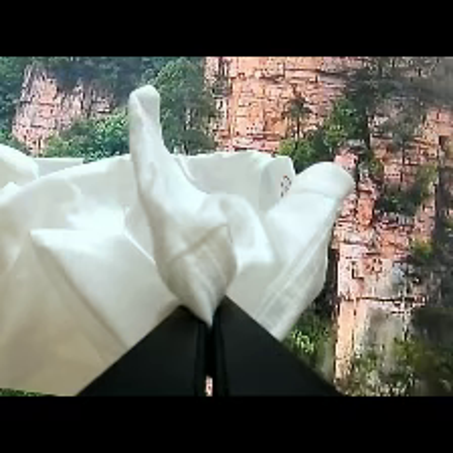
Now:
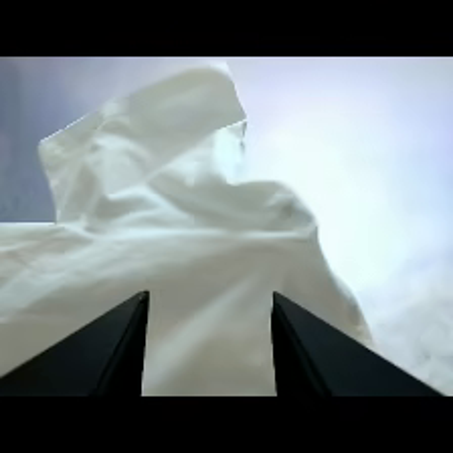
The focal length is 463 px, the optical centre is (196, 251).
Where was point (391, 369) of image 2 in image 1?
on the gripper
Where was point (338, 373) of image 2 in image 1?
on the gripper
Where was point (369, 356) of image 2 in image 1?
on the gripper
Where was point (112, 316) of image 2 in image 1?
on the gripper
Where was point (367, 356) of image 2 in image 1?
on the gripper
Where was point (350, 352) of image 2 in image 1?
on the gripper
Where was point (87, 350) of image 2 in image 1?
on the gripper
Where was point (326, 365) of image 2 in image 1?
on the gripper
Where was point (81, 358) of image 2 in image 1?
on the gripper
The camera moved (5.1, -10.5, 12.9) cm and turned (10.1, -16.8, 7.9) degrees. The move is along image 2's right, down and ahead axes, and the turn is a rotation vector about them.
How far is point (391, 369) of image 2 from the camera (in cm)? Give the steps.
Match in image 1: it moves with the camera, so can't triangulate
Depth ≈ 10.9 cm
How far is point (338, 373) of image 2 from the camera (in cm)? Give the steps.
Match in image 1: it moves with the camera, so can't triangulate
Depth ≈ 10.7 cm
